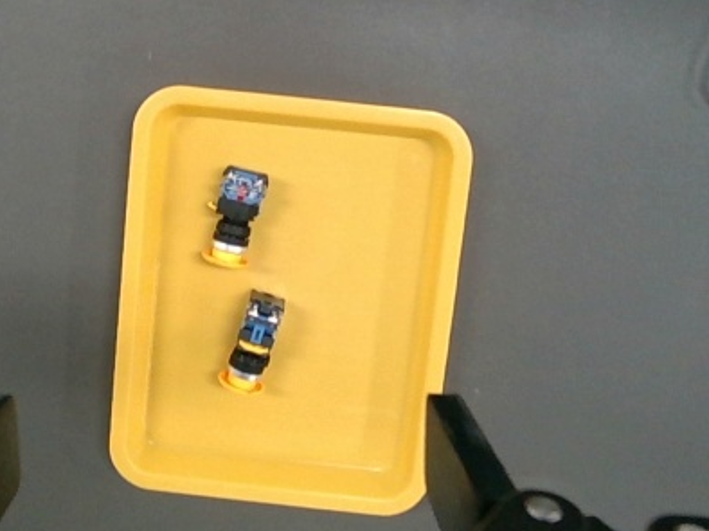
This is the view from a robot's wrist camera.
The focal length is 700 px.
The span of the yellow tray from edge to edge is 0.270 meters.
